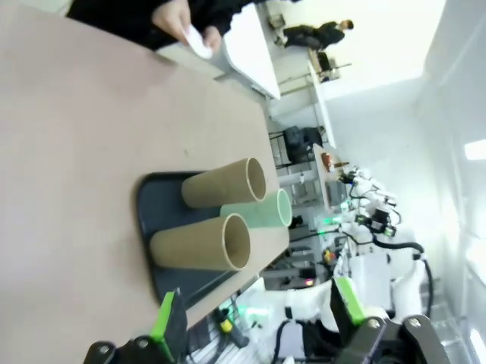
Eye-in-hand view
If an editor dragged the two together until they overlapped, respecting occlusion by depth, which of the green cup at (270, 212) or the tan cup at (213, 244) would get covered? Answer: The green cup
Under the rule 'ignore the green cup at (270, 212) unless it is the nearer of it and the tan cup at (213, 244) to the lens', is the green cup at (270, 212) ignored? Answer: Yes
